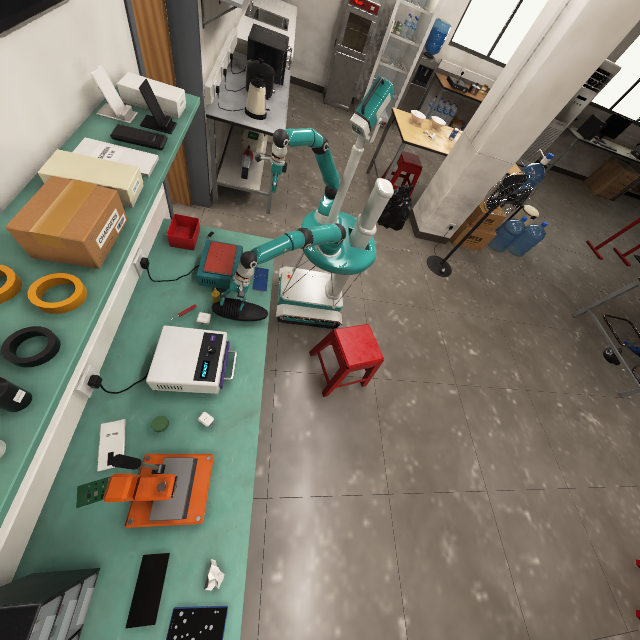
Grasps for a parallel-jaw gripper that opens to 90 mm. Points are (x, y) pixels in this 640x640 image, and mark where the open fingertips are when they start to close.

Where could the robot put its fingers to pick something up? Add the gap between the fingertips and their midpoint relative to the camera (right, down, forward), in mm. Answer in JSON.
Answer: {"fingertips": [[31, 307], [86, 284]], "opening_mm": 90, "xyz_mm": [-491, -46, 520]}

